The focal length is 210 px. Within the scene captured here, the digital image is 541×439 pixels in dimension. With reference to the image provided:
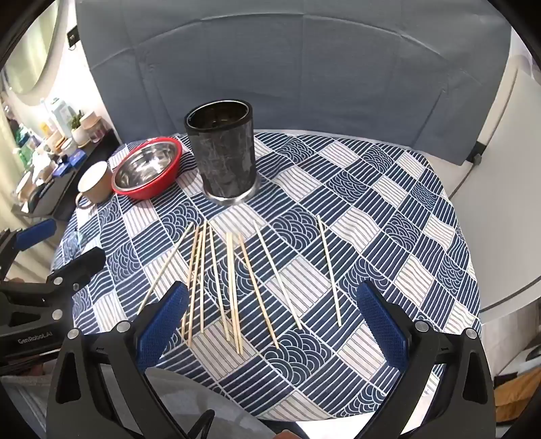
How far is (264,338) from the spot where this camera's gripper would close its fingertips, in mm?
174

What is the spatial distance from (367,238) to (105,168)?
582mm

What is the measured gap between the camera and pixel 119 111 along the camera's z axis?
433 millimetres

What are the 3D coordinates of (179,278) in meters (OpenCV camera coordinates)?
(-0.144, 0.083, 0.304)

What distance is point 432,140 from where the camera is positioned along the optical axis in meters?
0.429

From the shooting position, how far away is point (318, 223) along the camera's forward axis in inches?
13.95

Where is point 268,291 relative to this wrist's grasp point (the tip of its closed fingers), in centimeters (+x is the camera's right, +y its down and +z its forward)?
(-0.3, 6.0, 16.4)

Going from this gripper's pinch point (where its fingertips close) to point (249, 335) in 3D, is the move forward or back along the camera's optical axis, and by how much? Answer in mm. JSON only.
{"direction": "forward", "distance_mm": 129}

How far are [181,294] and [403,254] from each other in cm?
35.8

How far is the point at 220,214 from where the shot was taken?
0.366 meters

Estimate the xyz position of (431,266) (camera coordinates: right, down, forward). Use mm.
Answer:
(304, 76, 298)

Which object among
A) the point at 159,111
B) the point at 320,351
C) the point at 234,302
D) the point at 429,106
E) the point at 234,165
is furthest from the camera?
the point at 159,111

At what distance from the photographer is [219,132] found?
25.6cm

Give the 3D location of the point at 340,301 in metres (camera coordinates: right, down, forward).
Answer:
(0.105, 0.111, 0.278)

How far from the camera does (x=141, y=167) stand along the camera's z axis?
41.5 centimetres

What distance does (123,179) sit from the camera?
378 mm

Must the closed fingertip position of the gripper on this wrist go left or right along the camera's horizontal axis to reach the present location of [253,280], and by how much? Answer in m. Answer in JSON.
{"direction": "left", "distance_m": 0.025}

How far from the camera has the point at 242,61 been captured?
34.3cm

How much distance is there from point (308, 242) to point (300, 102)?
33.4cm

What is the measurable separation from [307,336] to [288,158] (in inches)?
14.02

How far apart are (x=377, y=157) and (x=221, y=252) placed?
420 mm

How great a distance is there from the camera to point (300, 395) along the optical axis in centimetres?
20.8

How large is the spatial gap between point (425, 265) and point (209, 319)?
0.380 m

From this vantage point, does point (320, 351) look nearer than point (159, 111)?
Yes

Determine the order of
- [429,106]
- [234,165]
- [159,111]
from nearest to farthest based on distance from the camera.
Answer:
[234,165] < [429,106] < [159,111]

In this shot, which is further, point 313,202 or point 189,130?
point 313,202

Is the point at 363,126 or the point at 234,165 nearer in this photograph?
the point at 234,165
